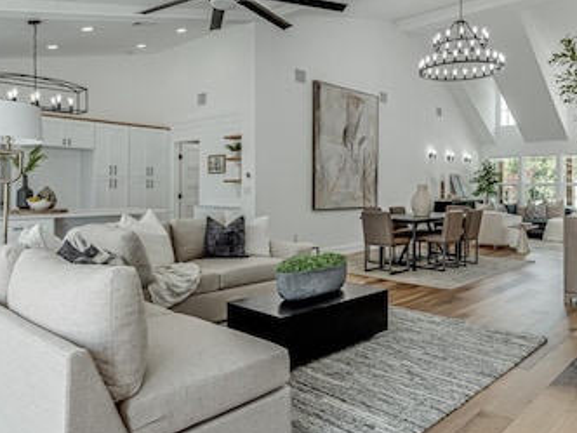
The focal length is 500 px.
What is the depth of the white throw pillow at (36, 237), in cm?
289.6
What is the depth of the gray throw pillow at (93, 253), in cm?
277.0
